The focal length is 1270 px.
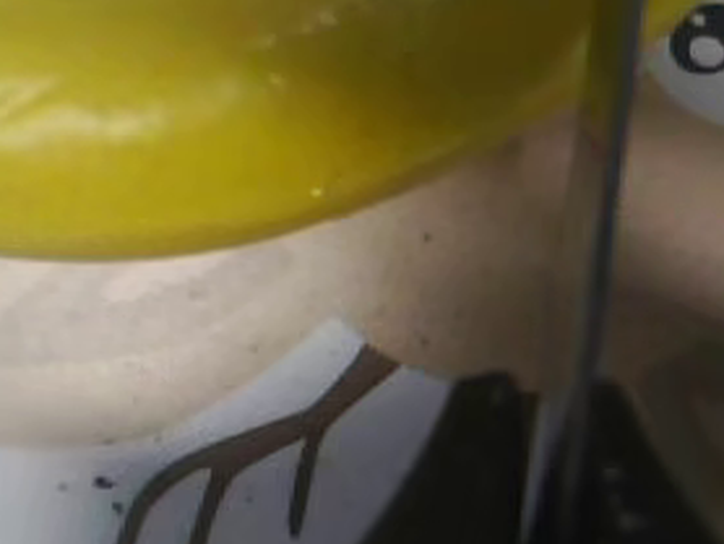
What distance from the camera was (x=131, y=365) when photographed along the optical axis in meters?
0.166

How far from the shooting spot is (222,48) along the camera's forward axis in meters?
0.129

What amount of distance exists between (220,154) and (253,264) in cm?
3.4

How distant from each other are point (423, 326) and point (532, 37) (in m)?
0.048

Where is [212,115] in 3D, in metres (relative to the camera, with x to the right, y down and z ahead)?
(-0.015, -0.016, 0.131)

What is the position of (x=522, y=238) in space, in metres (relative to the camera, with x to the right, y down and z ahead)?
(0.021, -0.004, 0.166)

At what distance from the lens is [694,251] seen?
16.6cm

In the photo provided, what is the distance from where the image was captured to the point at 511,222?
6.52 inches

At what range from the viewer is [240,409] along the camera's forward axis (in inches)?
6.57

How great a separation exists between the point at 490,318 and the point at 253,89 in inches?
2.04

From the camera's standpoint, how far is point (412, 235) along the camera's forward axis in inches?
6.51

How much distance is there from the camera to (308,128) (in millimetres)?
133

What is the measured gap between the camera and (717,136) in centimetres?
16.5

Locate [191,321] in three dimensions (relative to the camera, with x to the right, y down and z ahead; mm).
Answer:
(-21, 6, 166)

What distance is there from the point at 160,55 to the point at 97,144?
0.011 meters

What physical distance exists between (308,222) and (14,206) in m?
0.030

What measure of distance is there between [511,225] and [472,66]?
37 mm

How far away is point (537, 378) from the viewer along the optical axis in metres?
0.167
